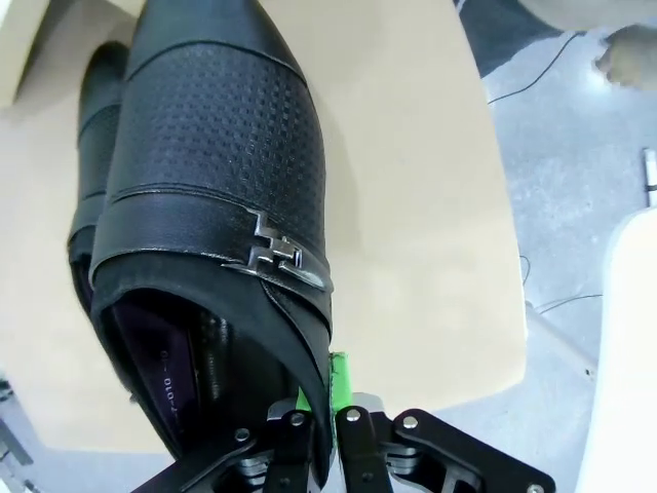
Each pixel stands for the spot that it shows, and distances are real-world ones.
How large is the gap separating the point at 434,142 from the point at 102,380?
38.7cm

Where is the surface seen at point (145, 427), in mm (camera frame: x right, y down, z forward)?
(-192, 183, 333)

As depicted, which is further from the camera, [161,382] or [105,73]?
[105,73]

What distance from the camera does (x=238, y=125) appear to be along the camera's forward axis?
0.114 meters

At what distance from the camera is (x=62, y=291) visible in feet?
0.999

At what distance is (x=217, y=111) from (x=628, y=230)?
35.6 centimetres

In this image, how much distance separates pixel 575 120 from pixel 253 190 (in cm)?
138.9

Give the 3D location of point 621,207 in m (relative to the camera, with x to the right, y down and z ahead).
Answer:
(1.145, -0.184, 1.110)

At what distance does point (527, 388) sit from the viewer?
127.5cm

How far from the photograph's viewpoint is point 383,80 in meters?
0.255

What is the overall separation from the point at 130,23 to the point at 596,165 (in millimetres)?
1439

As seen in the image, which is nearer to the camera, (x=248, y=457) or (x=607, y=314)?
(x=248, y=457)

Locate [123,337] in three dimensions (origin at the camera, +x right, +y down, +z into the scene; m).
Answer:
(-0.066, 0.027, 0.106)

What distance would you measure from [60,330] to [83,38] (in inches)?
11.50

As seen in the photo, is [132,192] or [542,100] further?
[542,100]

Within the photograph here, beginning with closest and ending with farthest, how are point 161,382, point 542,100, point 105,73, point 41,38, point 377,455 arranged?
point 377,455, point 161,382, point 105,73, point 41,38, point 542,100

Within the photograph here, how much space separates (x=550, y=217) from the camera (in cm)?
113.2

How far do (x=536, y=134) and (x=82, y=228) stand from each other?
129.4cm

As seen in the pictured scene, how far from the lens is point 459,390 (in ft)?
1.008

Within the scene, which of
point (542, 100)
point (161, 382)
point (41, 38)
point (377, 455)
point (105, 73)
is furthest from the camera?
point (542, 100)

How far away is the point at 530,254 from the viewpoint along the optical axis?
116.2 centimetres

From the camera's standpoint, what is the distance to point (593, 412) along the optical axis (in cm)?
32.5

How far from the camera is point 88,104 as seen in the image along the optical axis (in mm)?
223
